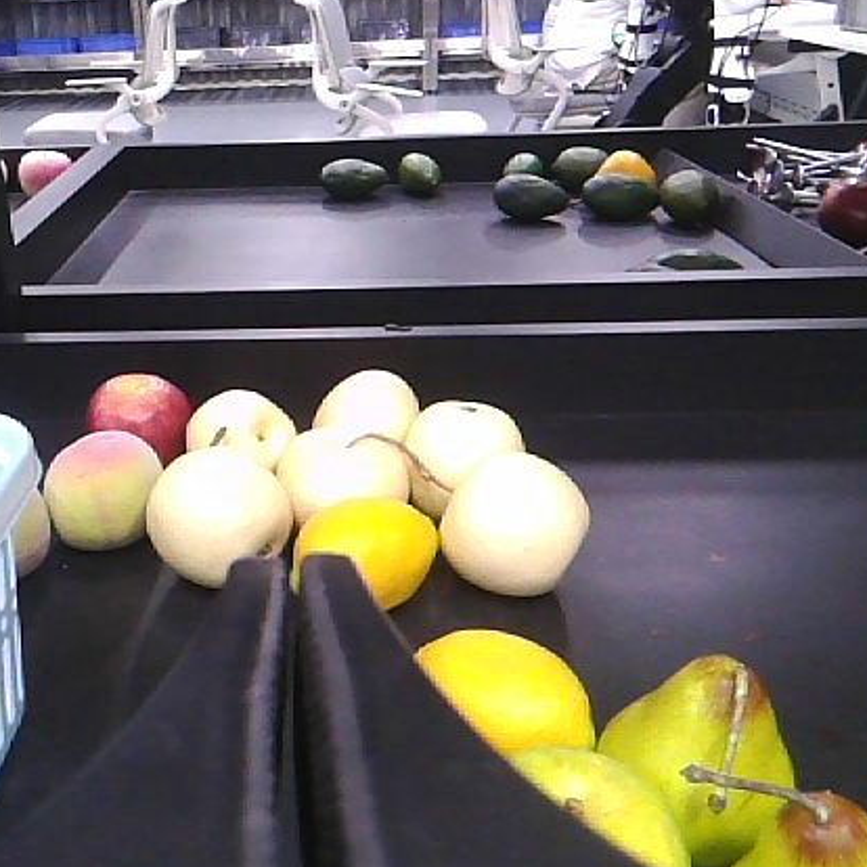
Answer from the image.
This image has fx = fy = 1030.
Q1. If the lemon were knocked directly away from the pale fruit at pixel (520, 516), would it slide toward the left or right edge of the picture?
A: right
B: left
A1. B

Q2. If a card slides sideways across the lens and the pale fruit at pixel (520, 516) is still visible after the lemon is hidden, which side did the card come from, left or right?
A: right
B: left
A2. B

